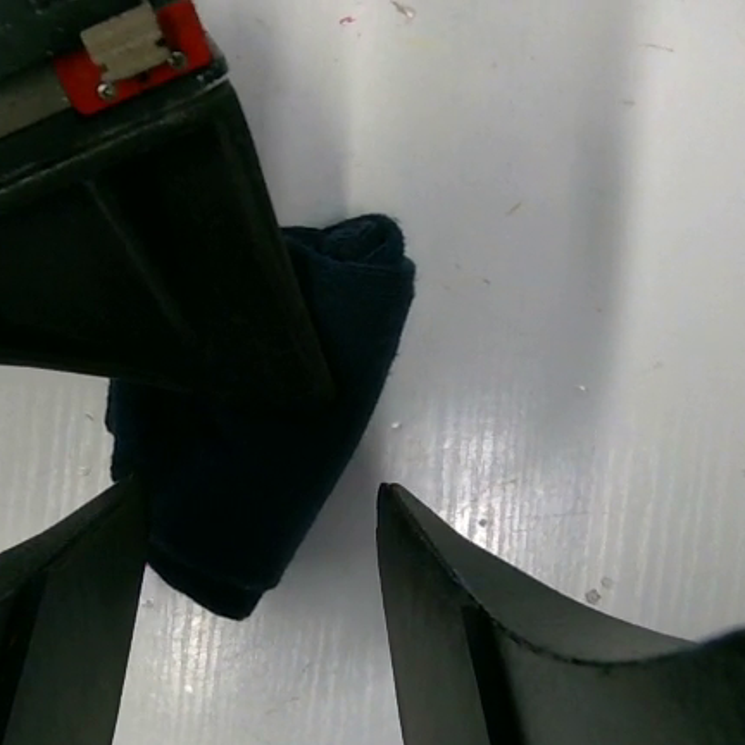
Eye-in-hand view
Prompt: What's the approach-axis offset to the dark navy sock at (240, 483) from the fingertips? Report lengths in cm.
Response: 0.7 cm forward.

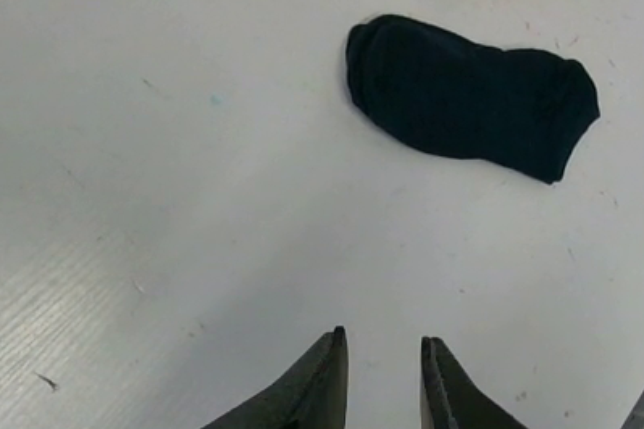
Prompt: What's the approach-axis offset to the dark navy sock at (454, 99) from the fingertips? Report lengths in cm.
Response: 27.0 cm forward.

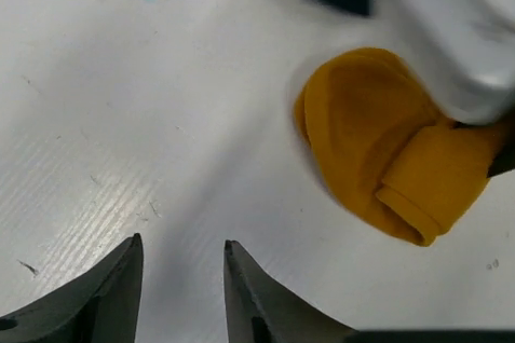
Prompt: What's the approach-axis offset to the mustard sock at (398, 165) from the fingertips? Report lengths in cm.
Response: 7.7 cm forward.

